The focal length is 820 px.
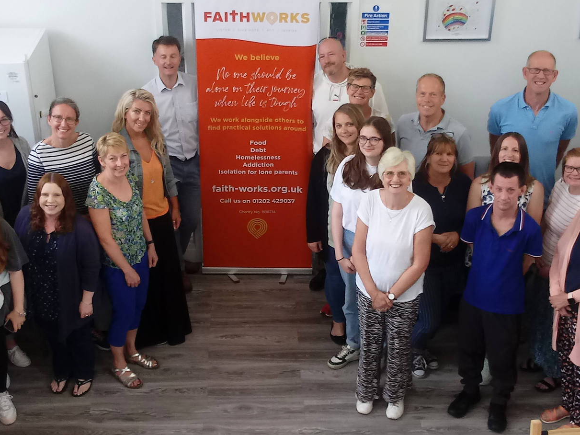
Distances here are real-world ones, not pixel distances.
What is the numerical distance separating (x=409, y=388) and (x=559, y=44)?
2.42 meters

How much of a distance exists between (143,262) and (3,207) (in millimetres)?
829

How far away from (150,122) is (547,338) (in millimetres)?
2543

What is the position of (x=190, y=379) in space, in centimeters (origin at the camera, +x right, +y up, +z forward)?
(-59, -95, 477)

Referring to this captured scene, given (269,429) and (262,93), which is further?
(262,93)

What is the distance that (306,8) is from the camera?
16.6ft

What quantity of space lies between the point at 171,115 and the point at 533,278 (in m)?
2.40

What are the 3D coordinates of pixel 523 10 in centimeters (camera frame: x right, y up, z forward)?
(148, 131, 527)

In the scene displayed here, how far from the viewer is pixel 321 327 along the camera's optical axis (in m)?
5.26

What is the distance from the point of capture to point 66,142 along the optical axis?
14.3ft

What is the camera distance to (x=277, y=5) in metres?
5.07

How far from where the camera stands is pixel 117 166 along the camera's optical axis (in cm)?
408

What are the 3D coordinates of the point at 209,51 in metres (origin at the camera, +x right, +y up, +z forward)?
(-0.51, 1.05, 5.14)

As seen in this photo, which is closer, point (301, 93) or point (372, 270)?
point (372, 270)

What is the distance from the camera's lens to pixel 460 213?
14.6ft

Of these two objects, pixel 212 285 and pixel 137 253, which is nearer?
pixel 137 253

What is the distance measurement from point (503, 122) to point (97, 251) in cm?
255

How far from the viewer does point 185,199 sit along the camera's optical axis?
543 cm

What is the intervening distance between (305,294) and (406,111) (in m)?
1.41

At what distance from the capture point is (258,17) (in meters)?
5.09

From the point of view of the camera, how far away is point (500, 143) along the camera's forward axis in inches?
166
